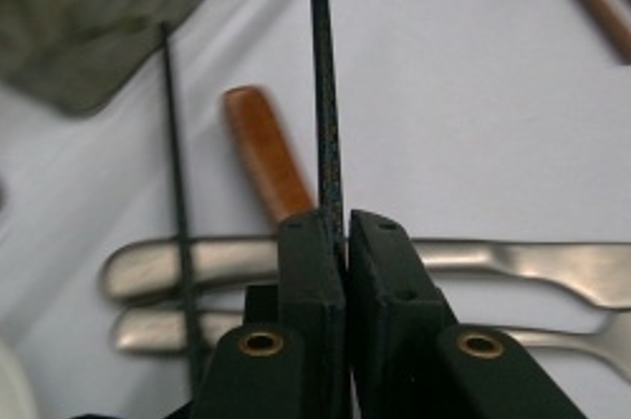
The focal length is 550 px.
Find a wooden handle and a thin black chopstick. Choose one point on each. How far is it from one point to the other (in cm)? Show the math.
Wooden handle: pixel (253, 122), depth ≈ 16.4 cm
Thin black chopstick: pixel (195, 347), depth ≈ 14.1 cm
Offset in the image plane ≈ 6.3 cm
Depth offset = 16.4 - 14.1 = 2.3 cm
Distance = √(offset in the image plane² + depth offset²) = √(6.3² + 2.3²) = 6.7 cm
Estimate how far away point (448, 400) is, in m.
0.068
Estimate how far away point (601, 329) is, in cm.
15.0
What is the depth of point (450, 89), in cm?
19.8
